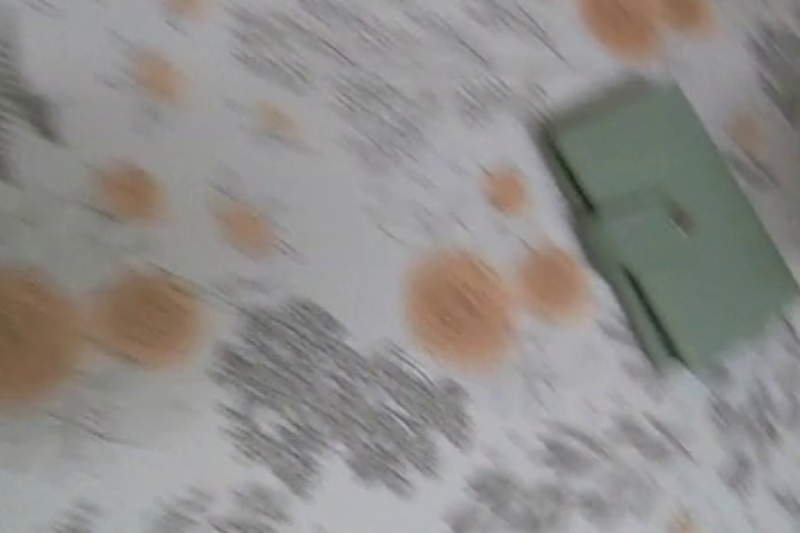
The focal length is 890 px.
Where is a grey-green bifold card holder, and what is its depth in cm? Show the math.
Position in the image: (670, 232)
Opposite edges: (594, 102), (736, 345)
Span in pixels = √((736 − 594)² + (345 − 102)²) = 281 px
True span ≈ 11.2 cm
Depth = focal length × true span / span in pixels = 890 × 11.2 / 281 = 35.5 cm
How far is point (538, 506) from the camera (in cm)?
29.1
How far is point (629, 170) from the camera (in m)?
0.357
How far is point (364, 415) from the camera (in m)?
0.278
